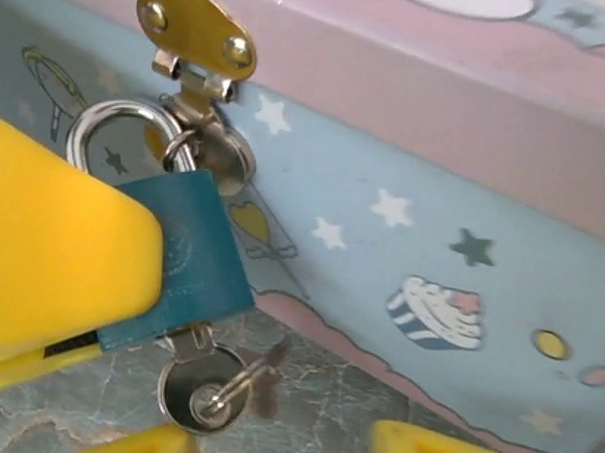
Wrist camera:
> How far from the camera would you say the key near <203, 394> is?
around 0.091 metres
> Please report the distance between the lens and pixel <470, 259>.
around 0.092 metres
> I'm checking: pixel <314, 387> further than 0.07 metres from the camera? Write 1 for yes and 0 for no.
1
